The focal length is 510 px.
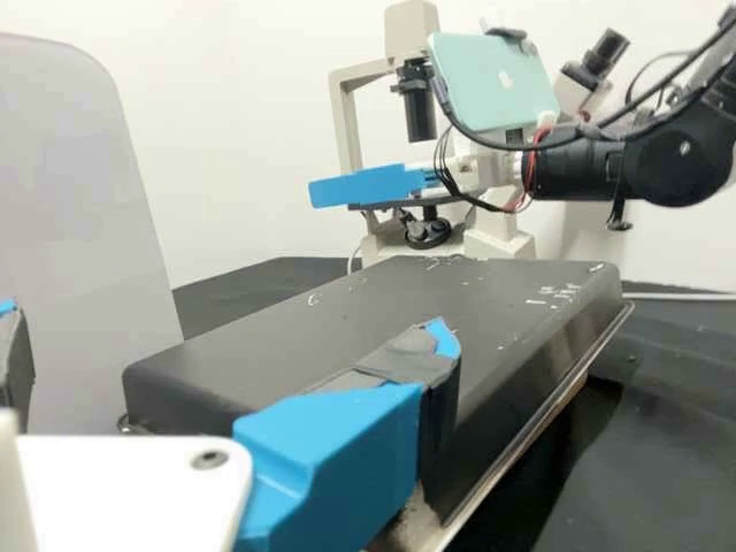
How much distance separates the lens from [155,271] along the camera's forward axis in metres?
0.467

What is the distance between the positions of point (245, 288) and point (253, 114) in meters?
0.480

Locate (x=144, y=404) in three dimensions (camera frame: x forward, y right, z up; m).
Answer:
(0.389, -0.166, -0.095)

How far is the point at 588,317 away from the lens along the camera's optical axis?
0.423 meters

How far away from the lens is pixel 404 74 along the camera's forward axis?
2.464 ft

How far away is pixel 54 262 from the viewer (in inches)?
15.46

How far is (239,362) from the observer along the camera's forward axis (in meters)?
0.369

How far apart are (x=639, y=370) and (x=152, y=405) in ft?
1.455

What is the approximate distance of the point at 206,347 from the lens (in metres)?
0.411

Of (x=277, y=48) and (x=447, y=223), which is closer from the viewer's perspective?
(x=447, y=223)

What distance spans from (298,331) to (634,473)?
268 millimetres

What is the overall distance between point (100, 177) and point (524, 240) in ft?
1.845

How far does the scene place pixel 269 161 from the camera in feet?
4.305

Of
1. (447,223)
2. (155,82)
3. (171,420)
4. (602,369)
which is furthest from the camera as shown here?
(155,82)

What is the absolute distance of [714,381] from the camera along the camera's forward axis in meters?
0.470

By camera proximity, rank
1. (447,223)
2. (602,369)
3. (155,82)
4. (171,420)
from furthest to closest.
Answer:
(155,82) → (447,223) → (602,369) → (171,420)

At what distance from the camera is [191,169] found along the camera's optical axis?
123.3 cm

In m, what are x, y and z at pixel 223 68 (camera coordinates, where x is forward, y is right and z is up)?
(1.279, -0.349, 0.516)

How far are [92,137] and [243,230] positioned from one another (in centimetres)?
93.7

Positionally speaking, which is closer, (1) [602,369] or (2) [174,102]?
(1) [602,369]

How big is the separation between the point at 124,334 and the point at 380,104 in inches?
31.44

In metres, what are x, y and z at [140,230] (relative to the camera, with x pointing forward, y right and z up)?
(0.455, -0.197, 0.041)

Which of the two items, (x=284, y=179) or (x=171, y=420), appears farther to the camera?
(x=284, y=179)
